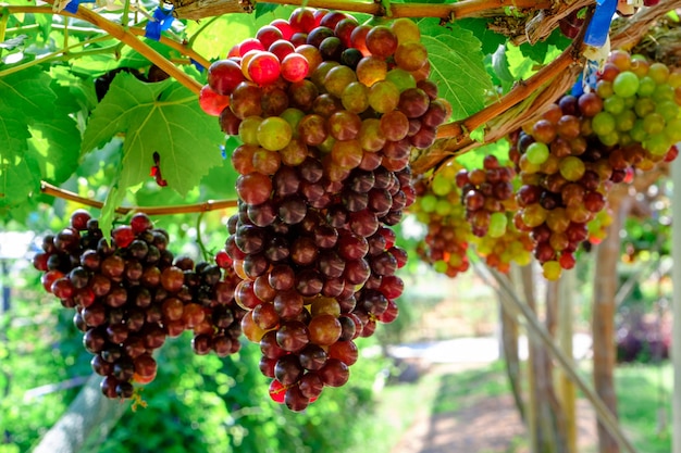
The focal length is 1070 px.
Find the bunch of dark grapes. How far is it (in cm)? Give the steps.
Pixel: (320, 185)
Edge pixels: (300, 410), (336, 12)
Apparent span = sqrt((336 - 300)^2 + (410 - 12)^2) = 400 px
Physical span ≈ 21.8 cm
Distance = focal length * physical span / apparent span = 1070 * 21.8 / 400 = 58.3 cm
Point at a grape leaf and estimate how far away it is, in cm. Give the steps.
Pixel: (153, 134)
Edge pixels: (93, 114), (221, 158)
Apparent span = sqrt((221 - 93)^2 + (158 - 114)^2) = 135 px
Physical span ≈ 10.5 cm
Distance = focal length * physical span / apparent span = 1070 * 10.5 / 135 = 83.2 cm
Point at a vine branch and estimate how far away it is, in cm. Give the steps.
Pixel: (127, 210)
Edge pixels: (40, 190), (234, 205)
Apparent span = sqrt((234 - 40)^2 + (205 - 190)^2) = 195 px
Physical span ≈ 15.8 cm
Distance = focal length * physical span / apparent span = 1070 * 15.8 / 195 = 86.7 cm
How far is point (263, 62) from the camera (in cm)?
56.9
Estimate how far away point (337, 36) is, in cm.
59.5
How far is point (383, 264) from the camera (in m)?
0.626
